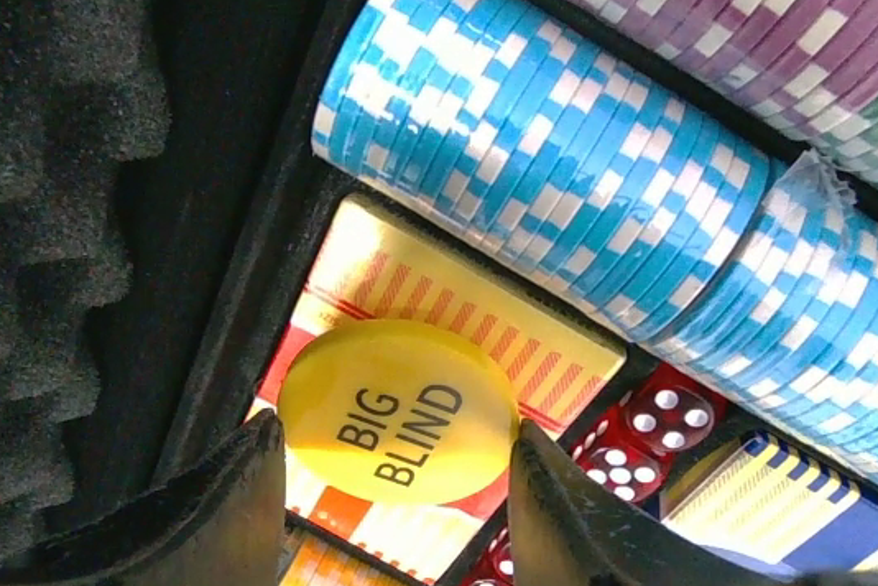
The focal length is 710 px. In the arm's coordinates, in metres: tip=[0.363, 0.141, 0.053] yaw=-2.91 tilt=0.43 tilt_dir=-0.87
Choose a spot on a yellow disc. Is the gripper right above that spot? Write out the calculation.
Yellow disc: pixel (393, 405)
Where the gripper would land: (404, 428)
Offset right in the image ≈ -0.001 m
Offset up in the image ≈ 0.008 m
Image right, in the arm's axes = (cos(yaw), sin(yaw)) = (cos(-2.91), sin(-2.91)) = (-0.973, -0.230)
Image up, in the arm's axes = (-sin(yaw), cos(yaw)) = (0.230, -0.973)
Move = offset right · image right + offset up · image up = -0.001 · (-0.973, -0.230) + 0.008 · (0.230, -0.973) = (0.003, -0.008) m
Target = tip + move = (0.363, 0.141) + (0.003, -0.008) = (0.366, 0.133) m
Distance to move = √(0.003² + (-0.008)²) = 0.009 m
Lined up (within 0.02 m)? 0.009 < 0.02, so yes
